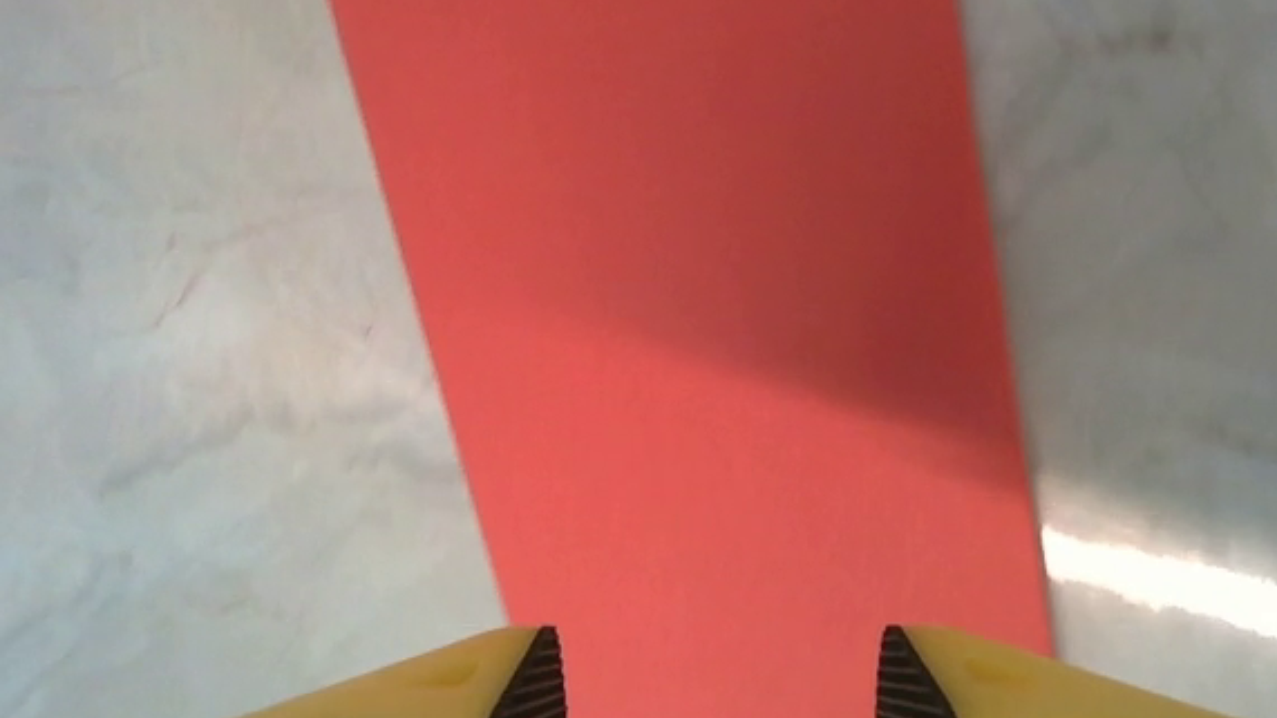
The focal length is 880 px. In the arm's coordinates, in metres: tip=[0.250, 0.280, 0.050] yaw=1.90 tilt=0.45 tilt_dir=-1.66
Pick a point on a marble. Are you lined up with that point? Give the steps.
Marble: pixel (235, 504)
Spot straight below the gripper: (828, 510)
Gap right in the picture ≈ -0.129 m
Gap up in the picture ≈ -0.024 m
Picture right, in the arm's axes = (cos(yaw), sin(yaw)) = (cos(1.90), sin(1.90)) = (-0.323, 0.946)
Picture up, in the arm's axes = (-sin(yaw), cos(yaw)) = (-0.946, -0.323)
Move = gap right · picture right + gap up · picture up = -0.129 · (-0.323, 0.946) + (-0.024) · (-0.946, -0.323) = (0.064, -0.114) m
Goal = tip + move = (0.250, 0.280) + (0.064, -0.114) = (0.314, 0.166) m
Distance to move = √(0.064² + (-0.114)²) = 0.131 m
Lined up (within 0.02 m)? 0.131 ≥ 0.02, so no
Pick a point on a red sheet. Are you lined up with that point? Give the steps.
Red sheet: pixel (649, 32)
Spot straight below the gripper: (828, 510)
Gap right in the picture ≈ -0.027 m
Gap up in the picture ≈ 0.066 m
Picture right, in the arm's axes = (cos(yaw), sin(yaw)) = (cos(1.90), sin(1.90)) = (-0.323, 0.946)
Picture up, in the arm's axes = (-sin(yaw), cos(yaw)) = (-0.946, -0.323)
Move = gap right · picture right + gap up · picture up = -0.027 · (-0.323, 0.946) + 0.066 · (-0.946, -0.323) = (-0.054, -0.047) m
Goal = tip + move = (0.250, 0.280) + (-0.054, -0.047) = (0.196, 0.233) m
Distance to move = √((-0.054)² + (-0.047)²) = 0.072 m
Lined up (within 0.02 m)? 0.072 ≥ 0.02, so no
